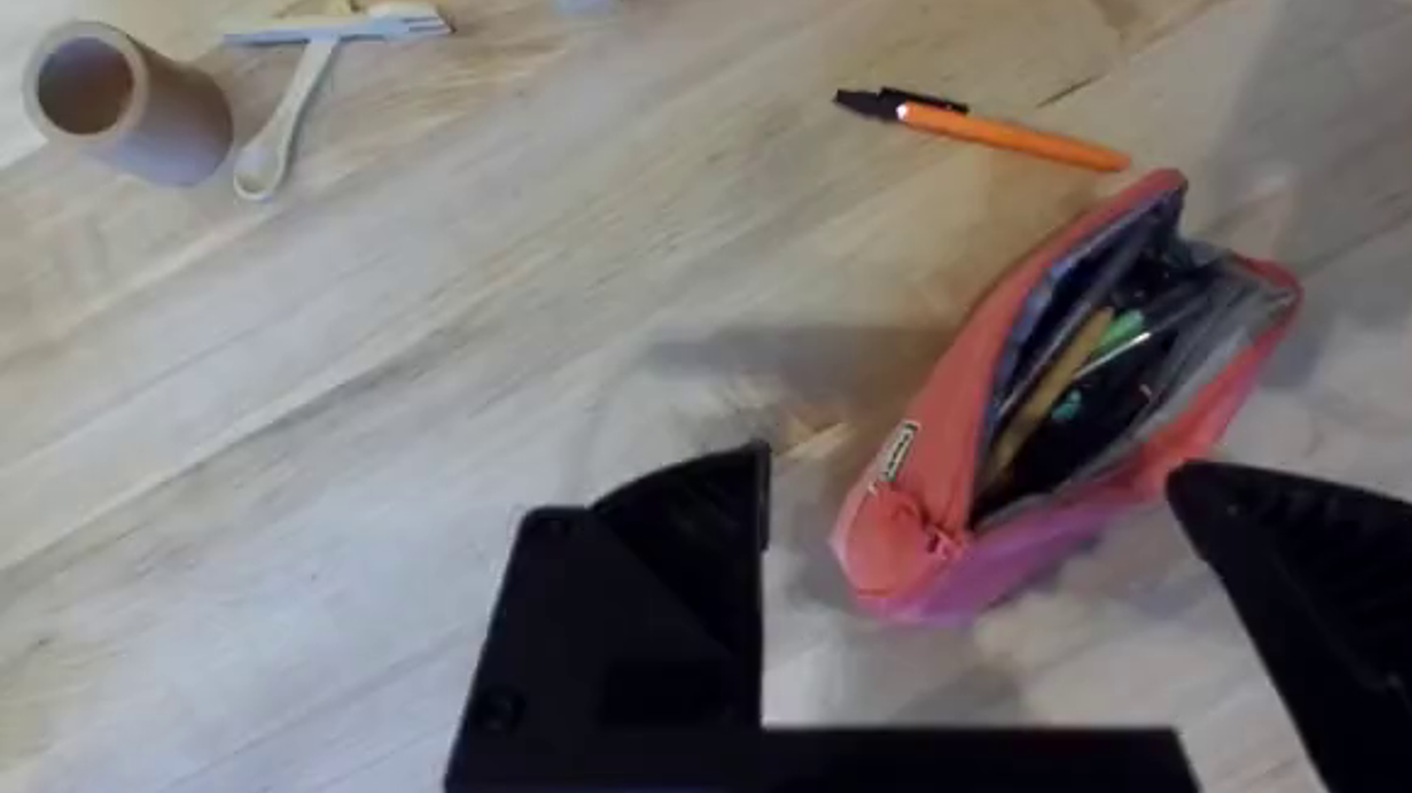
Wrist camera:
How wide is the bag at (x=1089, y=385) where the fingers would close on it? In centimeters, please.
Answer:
10.1 centimeters.
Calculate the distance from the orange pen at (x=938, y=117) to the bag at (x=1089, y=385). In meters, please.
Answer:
0.149 meters.
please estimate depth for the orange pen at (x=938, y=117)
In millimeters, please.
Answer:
430 millimeters.
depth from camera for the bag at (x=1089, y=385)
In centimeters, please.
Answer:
39.8 centimeters.
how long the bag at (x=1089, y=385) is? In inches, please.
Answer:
8.7 inches.
